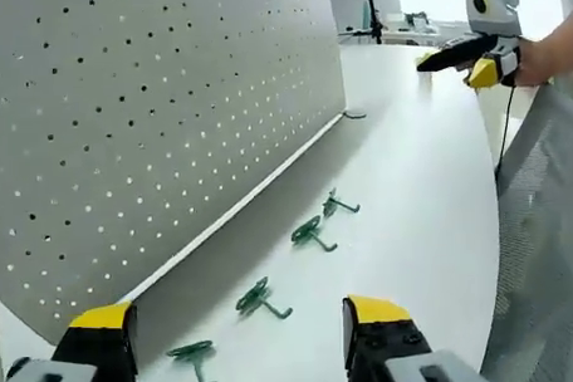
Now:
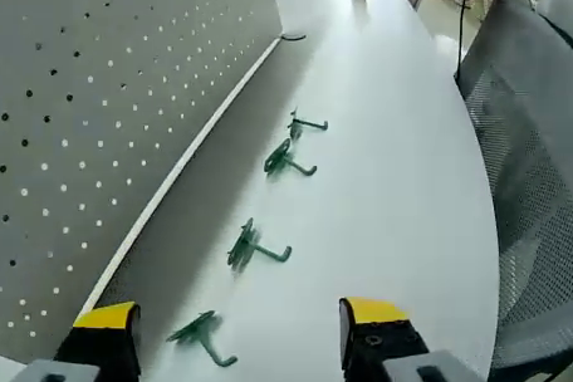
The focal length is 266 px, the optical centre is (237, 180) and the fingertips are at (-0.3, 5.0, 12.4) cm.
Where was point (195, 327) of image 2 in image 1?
[192, 350]
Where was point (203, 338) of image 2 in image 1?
[196, 362]
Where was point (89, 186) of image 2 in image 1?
[141, 218]
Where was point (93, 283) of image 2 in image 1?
[122, 294]
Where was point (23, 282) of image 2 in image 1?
[65, 274]
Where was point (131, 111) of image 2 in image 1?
[191, 165]
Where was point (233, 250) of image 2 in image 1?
[243, 298]
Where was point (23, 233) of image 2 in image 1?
[77, 237]
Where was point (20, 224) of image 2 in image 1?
[77, 230]
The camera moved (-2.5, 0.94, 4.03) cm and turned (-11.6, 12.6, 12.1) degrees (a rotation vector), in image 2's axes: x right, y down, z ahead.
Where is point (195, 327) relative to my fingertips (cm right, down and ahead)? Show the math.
In image 1: (192, 350)
Lens distortion: too large to triangulate
Depth by eye: about 17.8 cm
Right of the camera: about -3.2 cm
Down from the camera: about 11.1 cm
Offset = (right, down, depth) - fingertips = (-3.2, 11.1, 17.8) - (-0.3, 5.0, 12.4) = (-2.9, 6.1, 5.4) cm
Between the fingers? no
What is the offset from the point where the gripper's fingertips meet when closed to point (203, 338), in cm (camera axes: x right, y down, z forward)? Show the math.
In image 1: (196, 362)
Lens distortion: too large to triangulate
Depth by eye: about 17.6 cm
Right of the camera: about -2.6 cm
Down from the camera: about 12.0 cm
Offset = (right, down, depth) - fingertips = (-2.6, 12.0, 17.6) - (-0.3, 5.0, 12.4) = (-2.3, 7.0, 5.2) cm
Between the fingers? no
